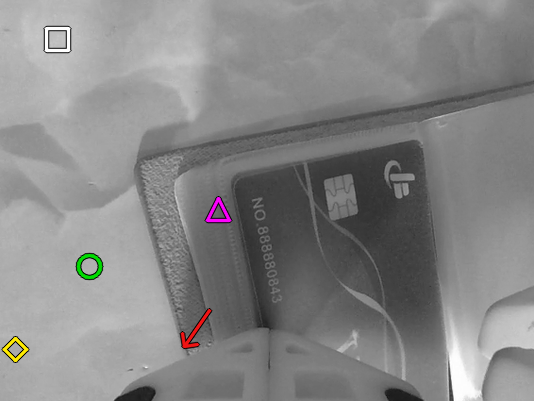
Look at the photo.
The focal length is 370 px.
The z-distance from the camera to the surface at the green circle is 0.083 m.
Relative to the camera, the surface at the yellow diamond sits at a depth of 0.078 m.
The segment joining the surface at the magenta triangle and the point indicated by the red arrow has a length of 0.036 m.
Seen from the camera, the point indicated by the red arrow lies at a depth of 0.093 m.
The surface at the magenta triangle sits 0.091 m from the camera.
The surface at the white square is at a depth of 0.079 m.
